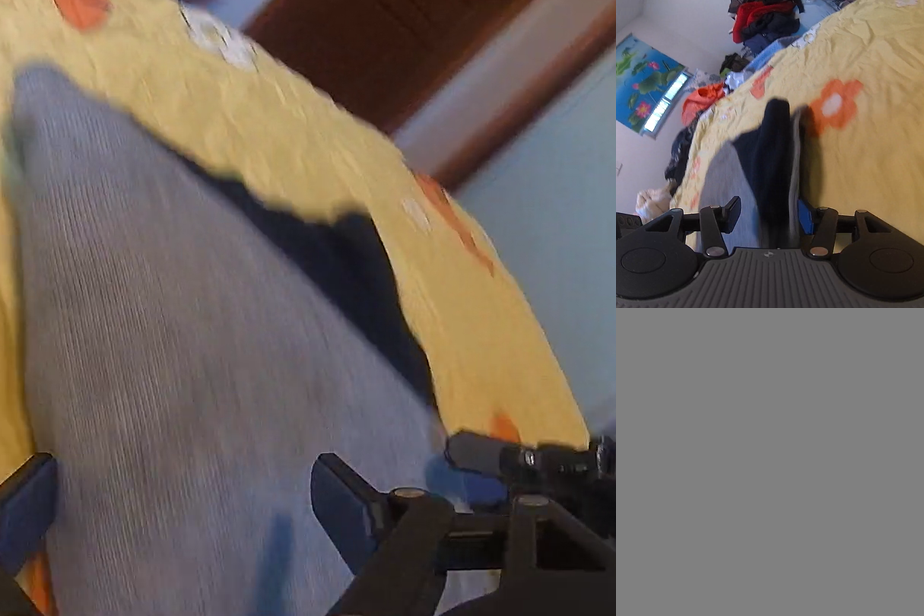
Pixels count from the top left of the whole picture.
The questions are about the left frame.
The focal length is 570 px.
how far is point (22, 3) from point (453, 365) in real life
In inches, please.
16.6 inches
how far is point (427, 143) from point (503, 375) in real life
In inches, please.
88.0 inches
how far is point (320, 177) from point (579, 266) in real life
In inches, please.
37.1 inches
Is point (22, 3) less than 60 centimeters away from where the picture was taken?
yep
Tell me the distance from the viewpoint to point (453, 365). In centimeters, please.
45.8 centimeters
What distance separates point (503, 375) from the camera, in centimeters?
54.8 centimeters
